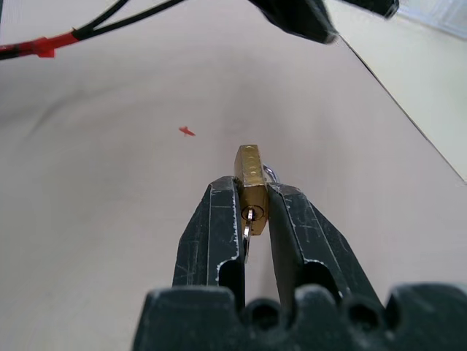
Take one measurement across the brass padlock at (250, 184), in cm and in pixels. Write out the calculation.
Actual span ≈ 3.6 cm
Edge pixels: (245, 144), (258, 235)
Span in the image = √((258 - 245)² + (235 - 144)²) = 92 px
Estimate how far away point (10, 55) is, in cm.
21.3
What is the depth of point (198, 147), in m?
0.233
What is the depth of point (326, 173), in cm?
22.7
